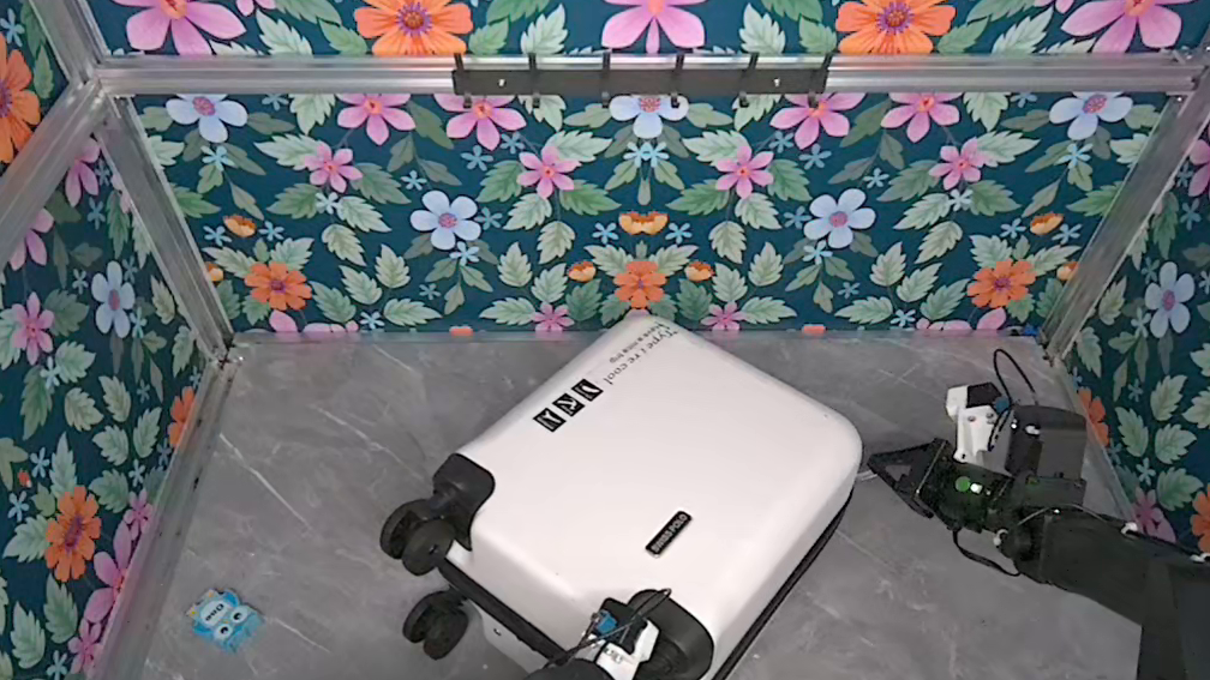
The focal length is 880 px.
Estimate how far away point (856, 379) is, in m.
1.19
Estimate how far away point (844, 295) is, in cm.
121.1
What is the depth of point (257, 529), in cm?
103.0
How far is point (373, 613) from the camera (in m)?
0.96
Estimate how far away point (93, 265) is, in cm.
97.9
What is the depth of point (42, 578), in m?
0.90
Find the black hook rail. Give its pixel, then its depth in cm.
(513, 76), 92.9 cm
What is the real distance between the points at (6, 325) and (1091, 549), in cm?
97.3
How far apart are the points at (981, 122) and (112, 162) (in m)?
1.00
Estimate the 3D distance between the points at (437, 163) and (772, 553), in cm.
61.0
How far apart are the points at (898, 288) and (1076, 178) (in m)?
0.24
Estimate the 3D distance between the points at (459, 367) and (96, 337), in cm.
42.9
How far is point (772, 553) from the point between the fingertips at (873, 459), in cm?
23.8
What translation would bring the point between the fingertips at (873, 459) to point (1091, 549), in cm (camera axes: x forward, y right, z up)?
-30.6, 6.6, -5.3
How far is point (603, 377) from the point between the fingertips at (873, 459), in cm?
31.8
